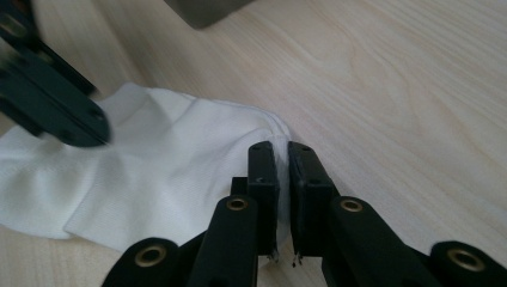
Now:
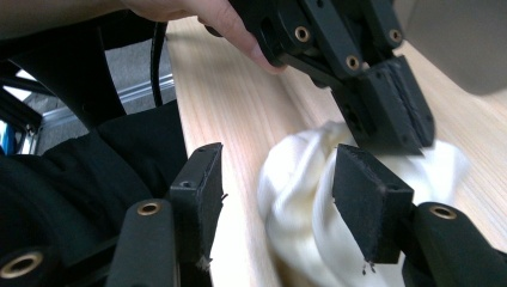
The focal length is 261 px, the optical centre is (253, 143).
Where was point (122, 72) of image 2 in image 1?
out of view
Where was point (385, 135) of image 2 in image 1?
moved
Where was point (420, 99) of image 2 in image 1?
moved
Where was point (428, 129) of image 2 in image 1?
moved
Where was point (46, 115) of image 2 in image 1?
out of view
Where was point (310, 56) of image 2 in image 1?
moved
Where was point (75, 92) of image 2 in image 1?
out of view
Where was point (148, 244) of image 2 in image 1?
on the gripper
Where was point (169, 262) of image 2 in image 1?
on the gripper
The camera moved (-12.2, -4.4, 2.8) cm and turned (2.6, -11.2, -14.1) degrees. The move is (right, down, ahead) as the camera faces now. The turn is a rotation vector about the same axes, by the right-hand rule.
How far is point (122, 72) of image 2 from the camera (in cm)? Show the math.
Match in image 1: out of view, so can't triangulate
Estimated depth ≈ 113.3 cm
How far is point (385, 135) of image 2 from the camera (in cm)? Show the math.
Match in image 1: it moved, so can't triangulate
Estimated depth ≈ 10.7 cm
